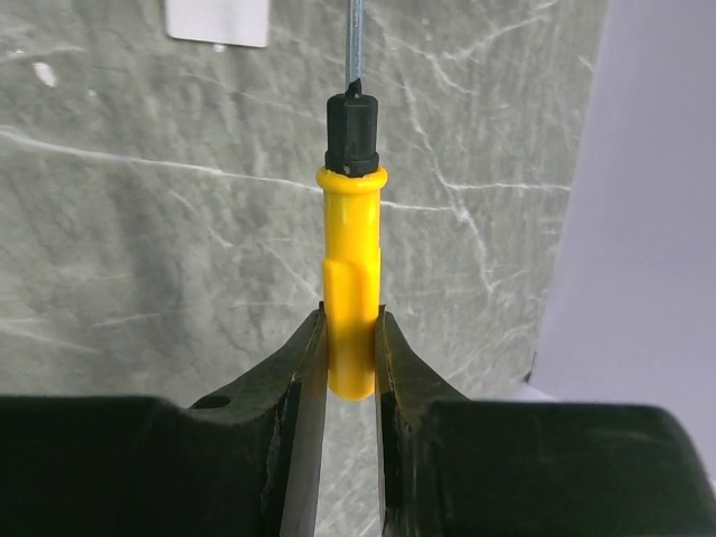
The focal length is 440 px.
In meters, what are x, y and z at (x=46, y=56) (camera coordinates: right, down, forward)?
(-0.116, -0.076, 0.158)

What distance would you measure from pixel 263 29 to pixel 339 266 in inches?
5.87

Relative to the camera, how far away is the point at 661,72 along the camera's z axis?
1.668 feet

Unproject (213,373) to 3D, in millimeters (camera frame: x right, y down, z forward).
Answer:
(-91, 63, 259)

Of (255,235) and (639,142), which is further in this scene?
(639,142)

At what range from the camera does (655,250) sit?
0.573 meters

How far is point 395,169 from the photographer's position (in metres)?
0.321

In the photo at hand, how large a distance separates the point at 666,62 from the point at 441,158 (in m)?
0.351

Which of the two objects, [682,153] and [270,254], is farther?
[682,153]

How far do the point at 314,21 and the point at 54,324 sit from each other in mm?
194

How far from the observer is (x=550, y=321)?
0.720m

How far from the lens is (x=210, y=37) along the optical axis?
19.4 cm

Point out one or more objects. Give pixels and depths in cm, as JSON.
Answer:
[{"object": "small light-grey square cover", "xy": [218, 20], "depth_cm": 19.3}]

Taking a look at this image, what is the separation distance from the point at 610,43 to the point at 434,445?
64.5cm

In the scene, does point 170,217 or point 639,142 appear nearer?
point 170,217

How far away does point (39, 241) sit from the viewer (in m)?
0.174

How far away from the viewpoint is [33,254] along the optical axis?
0.174 m

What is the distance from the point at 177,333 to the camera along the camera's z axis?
233 millimetres
